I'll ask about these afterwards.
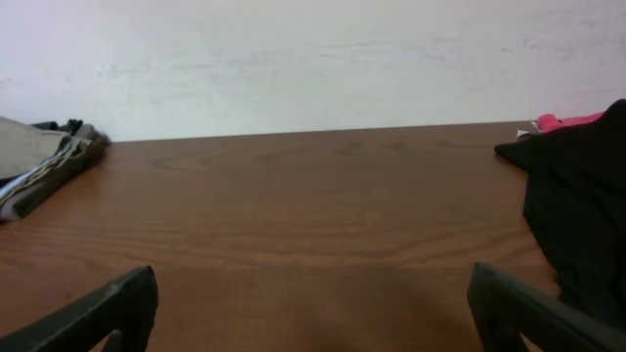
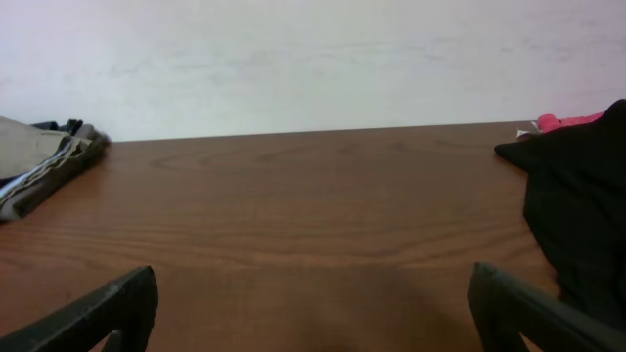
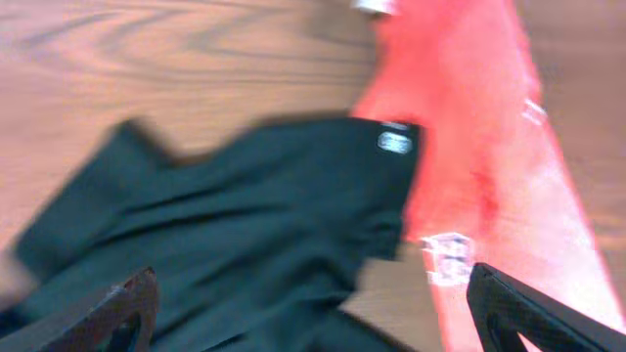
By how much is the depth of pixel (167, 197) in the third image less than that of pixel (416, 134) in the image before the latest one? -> 21.2 centimeters
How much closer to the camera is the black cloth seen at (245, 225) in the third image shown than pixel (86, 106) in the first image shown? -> 26.7 centimeters
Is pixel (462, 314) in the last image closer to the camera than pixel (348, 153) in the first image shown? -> yes
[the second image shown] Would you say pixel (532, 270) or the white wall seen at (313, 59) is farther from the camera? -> the white wall seen at (313, 59)
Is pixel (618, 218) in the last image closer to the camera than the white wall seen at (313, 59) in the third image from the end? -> yes
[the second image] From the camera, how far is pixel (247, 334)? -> about 26.4 centimeters
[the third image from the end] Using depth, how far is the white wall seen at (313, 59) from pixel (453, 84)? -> about 24.4 centimeters
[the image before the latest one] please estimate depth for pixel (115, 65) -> about 57.0 centimeters
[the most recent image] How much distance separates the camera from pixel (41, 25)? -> about 37.2 centimeters
